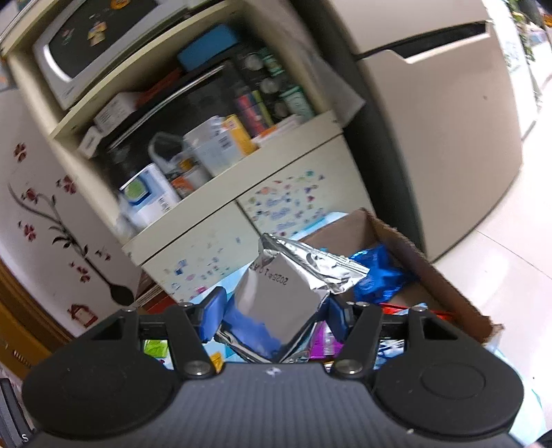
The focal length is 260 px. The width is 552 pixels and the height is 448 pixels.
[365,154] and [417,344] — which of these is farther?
[365,154]

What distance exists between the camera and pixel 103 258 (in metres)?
0.957

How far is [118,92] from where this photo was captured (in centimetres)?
43.8

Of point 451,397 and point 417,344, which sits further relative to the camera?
point 417,344

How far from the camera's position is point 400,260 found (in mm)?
331

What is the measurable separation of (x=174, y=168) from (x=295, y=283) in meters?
0.501

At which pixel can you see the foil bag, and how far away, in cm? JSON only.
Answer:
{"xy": [290, 293], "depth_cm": 12.3}

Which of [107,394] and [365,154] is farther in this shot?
[365,154]

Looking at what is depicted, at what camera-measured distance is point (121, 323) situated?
0.074 metres

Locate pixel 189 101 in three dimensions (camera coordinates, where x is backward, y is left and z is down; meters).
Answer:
(-0.490, 0.183, -0.286)

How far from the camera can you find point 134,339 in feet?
0.207

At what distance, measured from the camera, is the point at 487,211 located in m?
0.564

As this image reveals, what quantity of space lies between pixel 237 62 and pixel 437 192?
0.528 m

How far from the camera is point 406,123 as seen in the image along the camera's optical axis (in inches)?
16.09

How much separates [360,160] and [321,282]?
58.6cm

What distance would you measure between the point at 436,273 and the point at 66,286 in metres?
1.419

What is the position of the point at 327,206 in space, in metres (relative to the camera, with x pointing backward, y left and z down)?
(-0.554, -0.119, -0.055)

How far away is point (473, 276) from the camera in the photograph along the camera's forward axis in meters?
0.496
